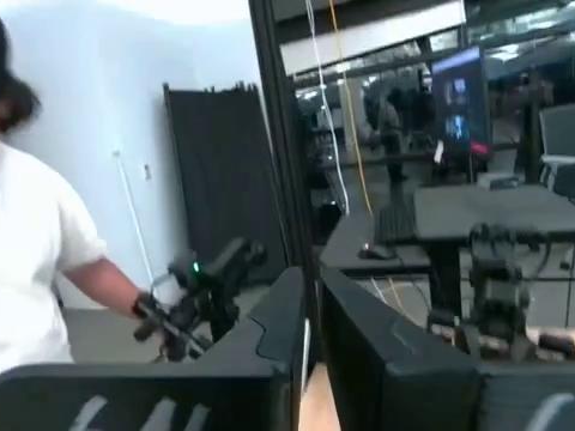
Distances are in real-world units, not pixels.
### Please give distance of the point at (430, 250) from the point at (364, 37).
3.12 m.

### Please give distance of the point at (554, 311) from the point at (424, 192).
1.50 m.

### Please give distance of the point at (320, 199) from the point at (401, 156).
0.91 m.

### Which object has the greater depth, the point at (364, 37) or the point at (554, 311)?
The point at (364, 37).

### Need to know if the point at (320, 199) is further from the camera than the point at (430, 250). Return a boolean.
True

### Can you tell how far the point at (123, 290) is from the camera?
0.82 m.

